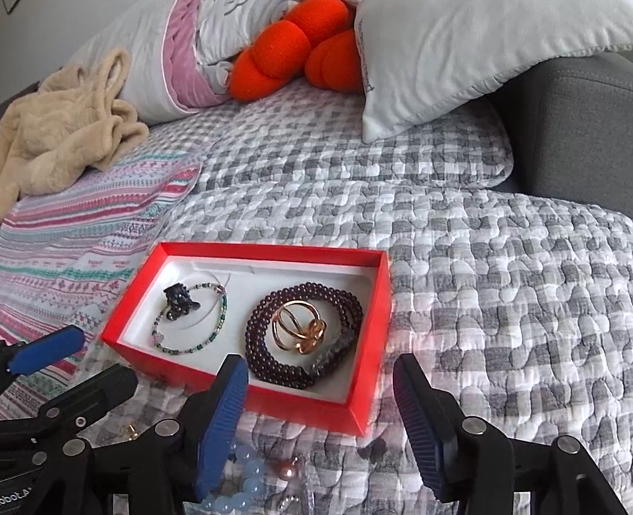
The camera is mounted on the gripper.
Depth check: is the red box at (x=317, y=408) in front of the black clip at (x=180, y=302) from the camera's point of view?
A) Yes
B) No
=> A) Yes
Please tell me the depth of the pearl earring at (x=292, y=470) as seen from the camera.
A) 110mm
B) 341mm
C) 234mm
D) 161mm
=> D) 161mm
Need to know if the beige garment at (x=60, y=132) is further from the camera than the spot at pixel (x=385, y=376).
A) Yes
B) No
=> A) Yes
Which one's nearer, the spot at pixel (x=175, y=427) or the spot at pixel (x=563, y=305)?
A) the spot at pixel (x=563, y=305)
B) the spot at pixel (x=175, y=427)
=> B) the spot at pixel (x=175, y=427)
